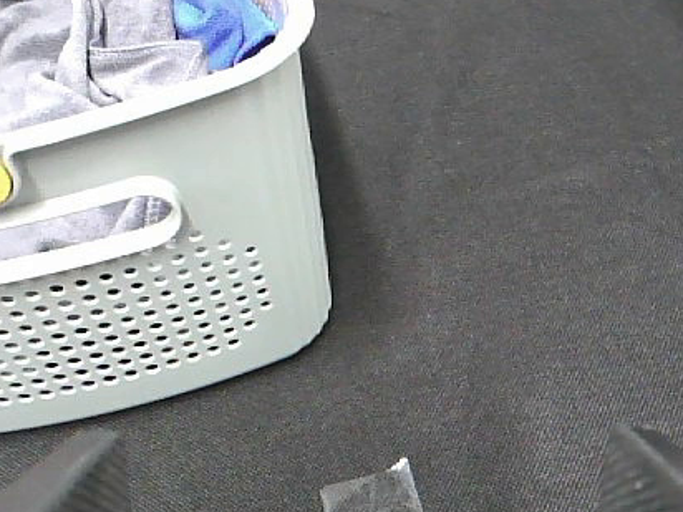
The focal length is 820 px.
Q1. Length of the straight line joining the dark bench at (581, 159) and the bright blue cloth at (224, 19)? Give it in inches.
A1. ~9.3 inches.

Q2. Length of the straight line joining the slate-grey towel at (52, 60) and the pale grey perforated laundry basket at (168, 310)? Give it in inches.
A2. ~8.8 inches.

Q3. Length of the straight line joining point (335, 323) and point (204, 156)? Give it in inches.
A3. ~6.2 inches.

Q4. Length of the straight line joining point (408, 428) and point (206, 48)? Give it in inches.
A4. ~10.2 inches.

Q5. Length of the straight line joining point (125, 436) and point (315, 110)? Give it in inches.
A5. ~10.3 inches.

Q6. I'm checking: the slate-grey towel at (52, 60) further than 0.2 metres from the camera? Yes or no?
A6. Yes.

